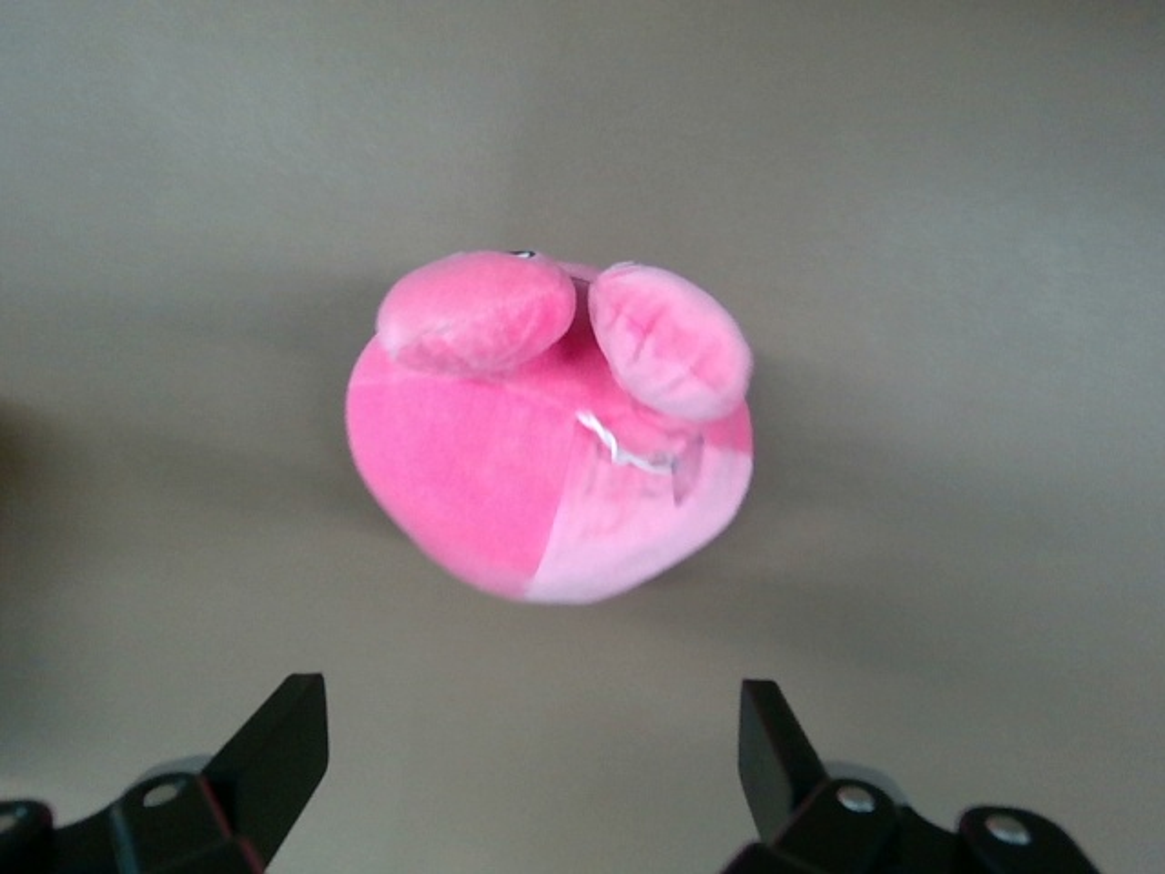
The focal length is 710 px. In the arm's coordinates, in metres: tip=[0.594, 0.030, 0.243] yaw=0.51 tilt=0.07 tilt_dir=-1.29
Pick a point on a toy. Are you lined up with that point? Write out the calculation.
Toy: pixel (552, 426)
Where the gripper would land: (560, 545)
Gap right in the picture ≈ -0.002 m
Gap up in the picture ≈ 0.048 m
Picture right, in the arm's axes = (cos(yaw), sin(yaw)) = (cos(0.51), sin(0.51)) = (0.873, 0.488)
Picture up, in the arm's axes = (-sin(yaw), cos(yaw)) = (-0.488, 0.873)
Move = gap right * picture right + gap up * picture up = -0.002 * (0.873, 0.488) + 0.048 * (-0.488, 0.873) = (-0.025, 0.041) m
Target = tip + move = (0.594, 0.030) + (-0.025, 0.041) = (0.569, 0.071) m
Distance to move = sqrt((-0.025)^2 + 0.041^2) = 0.048 m
Lined up (within 0.02 m)? 0.048 >= 0.02, so no
